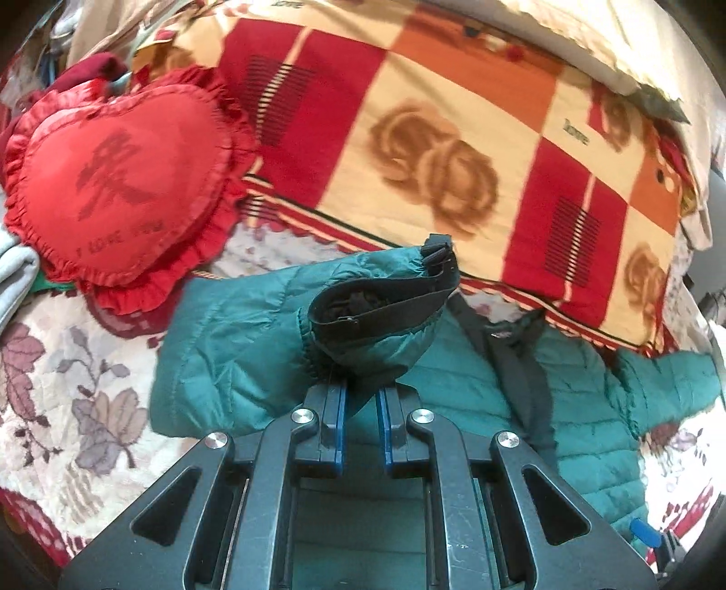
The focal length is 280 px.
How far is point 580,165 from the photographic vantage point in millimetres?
330

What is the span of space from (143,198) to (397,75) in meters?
0.39

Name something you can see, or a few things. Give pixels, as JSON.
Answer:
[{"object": "sleeve", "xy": [367, 317]}, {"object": "heart cushion", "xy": [113, 181]}, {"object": "bed", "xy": [68, 386]}]

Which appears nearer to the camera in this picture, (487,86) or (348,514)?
(348,514)

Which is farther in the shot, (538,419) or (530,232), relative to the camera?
(530,232)

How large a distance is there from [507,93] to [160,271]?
22.97 inches

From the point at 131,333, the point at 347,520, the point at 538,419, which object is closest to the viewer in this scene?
the point at 347,520

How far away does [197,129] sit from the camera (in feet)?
0.99

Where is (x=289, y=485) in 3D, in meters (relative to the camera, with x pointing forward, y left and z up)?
(0.055, 0.017, -0.045)

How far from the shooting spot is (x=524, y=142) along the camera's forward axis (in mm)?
329

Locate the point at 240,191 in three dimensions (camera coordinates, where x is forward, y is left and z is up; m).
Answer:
(0.355, 0.169, 0.152)

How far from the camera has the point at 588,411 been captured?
263 millimetres

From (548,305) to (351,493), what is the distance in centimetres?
41.3

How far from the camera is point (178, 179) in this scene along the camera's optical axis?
0.30 m

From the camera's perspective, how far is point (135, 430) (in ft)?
0.68

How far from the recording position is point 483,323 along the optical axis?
1.219 feet

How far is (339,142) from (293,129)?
0.07 m

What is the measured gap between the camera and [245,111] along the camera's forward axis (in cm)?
33.1
